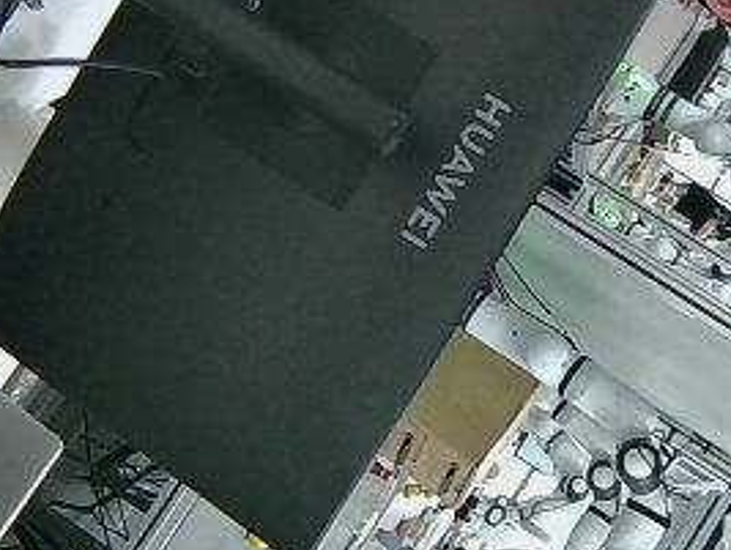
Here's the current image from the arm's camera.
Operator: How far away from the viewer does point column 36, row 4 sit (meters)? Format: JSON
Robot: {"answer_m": 0.981}
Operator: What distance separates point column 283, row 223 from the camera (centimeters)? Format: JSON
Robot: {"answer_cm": 83.3}
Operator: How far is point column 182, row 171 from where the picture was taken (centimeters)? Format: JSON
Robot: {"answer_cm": 86.4}
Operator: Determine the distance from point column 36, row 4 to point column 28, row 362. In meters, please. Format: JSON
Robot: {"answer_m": 0.272}
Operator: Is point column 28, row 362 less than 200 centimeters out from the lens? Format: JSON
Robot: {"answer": true}
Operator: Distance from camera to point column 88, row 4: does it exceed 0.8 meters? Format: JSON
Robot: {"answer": true}
